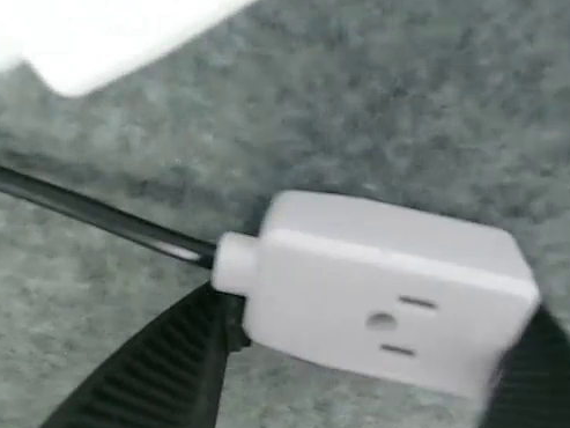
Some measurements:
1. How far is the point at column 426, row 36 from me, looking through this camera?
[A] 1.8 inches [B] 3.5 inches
[B]
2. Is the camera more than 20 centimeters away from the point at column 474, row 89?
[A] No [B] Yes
[A]
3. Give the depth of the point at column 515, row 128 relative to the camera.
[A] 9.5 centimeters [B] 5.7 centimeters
[A]
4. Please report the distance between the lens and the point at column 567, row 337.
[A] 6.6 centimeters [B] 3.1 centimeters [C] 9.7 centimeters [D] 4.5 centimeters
[C]
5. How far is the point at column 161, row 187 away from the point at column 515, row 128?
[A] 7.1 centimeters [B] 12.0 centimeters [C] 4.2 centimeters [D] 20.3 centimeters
[A]
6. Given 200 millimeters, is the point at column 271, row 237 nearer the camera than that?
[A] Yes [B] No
[A]
